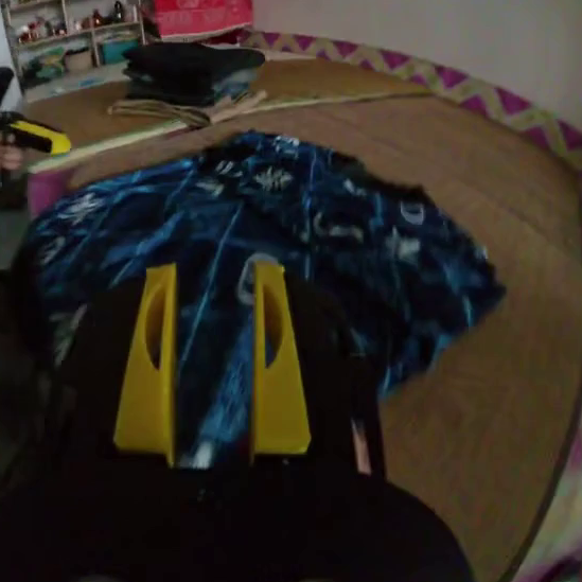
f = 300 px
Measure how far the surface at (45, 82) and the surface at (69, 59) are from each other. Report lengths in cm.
45.6 centimeters.
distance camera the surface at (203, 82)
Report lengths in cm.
71.2 centimeters.
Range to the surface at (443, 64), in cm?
166.9 centimeters.
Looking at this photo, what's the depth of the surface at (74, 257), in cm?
39.4 centimeters.
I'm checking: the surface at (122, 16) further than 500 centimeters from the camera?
No.
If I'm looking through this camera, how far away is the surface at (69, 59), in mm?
1912 millimeters.
